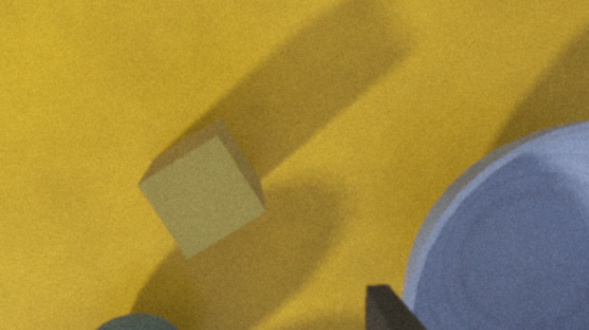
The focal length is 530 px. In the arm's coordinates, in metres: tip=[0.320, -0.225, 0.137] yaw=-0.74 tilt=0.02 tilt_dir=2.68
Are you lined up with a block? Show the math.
Block: at (203, 188)
Where the gripper would land: (188, 174)
Error right in the picture: about 0.005 m
Error up in the picture: about -0.006 m
Picture right, in the arm's axes = (cos(yaw), sin(yaw)) = (cos(-0.74), sin(-0.74)) = (0.738, -0.674)
Picture up, in the arm's axes = (-sin(yaw), cos(yaw)) = (0.674, 0.738)
Move = error right * picture right + error up * picture up = 0.005 * (0.738, -0.674) + (-0.006) * (0.674, 0.738) = (0.000, -0.008) m
Goal = tip + move = (0.320, -0.225) + (0.000, -0.008) = (0.320, -0.233) m
Length of the move = sqrt(0.000^2 + (-0.008)^2) = 0.008 m
Lined up (within 0.02 m)? 0.008 < 0.02, so yes
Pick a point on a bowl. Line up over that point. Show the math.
Bowl: at (520, 261)
Where the gripper would land: (188, 174)
Error right in the picture: about 0.153 m
Error up in the picture: about -0.057 m
Picture right, in the arm's axes = (cos(yaw), sin(yaw)) = (cos(-0.74), sin(-0.74)) = (0.738, -0.674)
Picture up, in the arm's axes = (-sin(yaw), cos(yaw)) = (0.674, 0.738)
Move = error right * picture right + error up * picture up = 0.153 * (0.738, -0.674) + (-0.057) * (0.674, 0.738) = (0.074, -0.145) m
Goal = tip + move = (0.320, -0.225) + (0.074, -0.145) = (0.394, -0.370) m
Length of the move = sqrt(0.074^2 + (-0.145)^2) = 0.163 m
Already lined up (within 0.02 m)? 0.163 >= 0.02, so no
